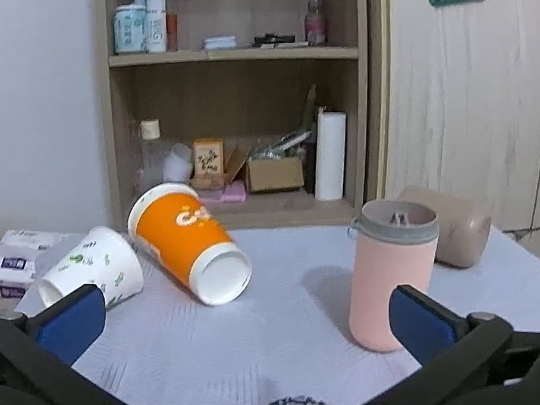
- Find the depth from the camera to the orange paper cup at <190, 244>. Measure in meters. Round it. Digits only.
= 0.41
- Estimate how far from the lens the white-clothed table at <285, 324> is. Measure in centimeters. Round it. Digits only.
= 38
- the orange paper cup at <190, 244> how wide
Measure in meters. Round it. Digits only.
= 0.07
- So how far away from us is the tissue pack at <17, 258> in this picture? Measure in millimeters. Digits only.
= 932
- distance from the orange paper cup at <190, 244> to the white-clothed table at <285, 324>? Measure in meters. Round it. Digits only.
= 0.11
